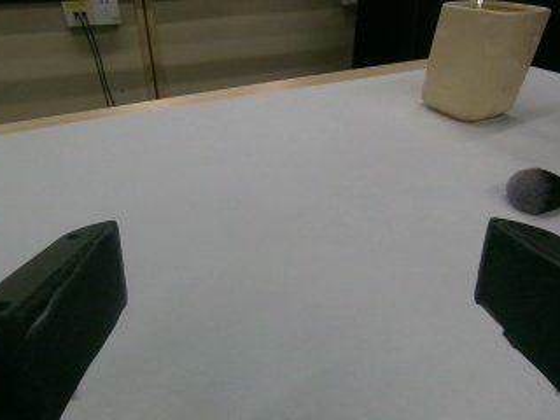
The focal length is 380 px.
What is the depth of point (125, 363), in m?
0.180
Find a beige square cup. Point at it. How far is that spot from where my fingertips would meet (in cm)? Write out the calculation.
Where the fingertips would meet: at (295, 235), depth: about 11.4 cm
Beige square cup: at (487, 34), depth: about 36.0 cm
Forward = object depth - fingertip depth = 36.0 - 11.4 = 24.6 cm
Right of the fingertips: about 20.5 cm
Down from the fingertips: about -17.6 cm
Distance = sqrt(forward^2 + right^2 + down^2) = sqrt(24.6^2 + 20.5^2 + (-17.6)^2) = 36.5 cm
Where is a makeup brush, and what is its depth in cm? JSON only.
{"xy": [539, 191], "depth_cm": 26.7}
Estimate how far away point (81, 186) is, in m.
0.301
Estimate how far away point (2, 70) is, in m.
1.210
